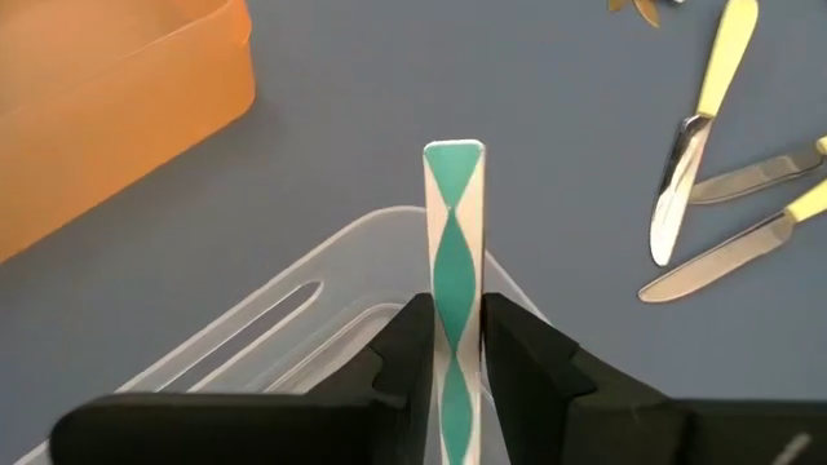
Prompt: Switching this landscape shot to portrait by rotating it 90 degrees to the right, is the green-and-white diamond-patterned handle at 455,156 below or above the gold knife at 739,18?
Response: above

Prompt: From the camera's viewpoint, would 'go right of the green-and-white diamond-patterned handle at 455,156' be a good hint for finding the gold knife at 739,18?
Response: yes

Prompt: To slide the yellow-handled knife at 768,234 away from the centre of the photo, which side of it should you push on, right or left?
Response: left

Prompt: Using a camera frame where z increases straight out from the lens, is the z value of the gold knife at 739,18 larger than that of the green-and-white diamond-patterned handle at 455,156?
Response: yes

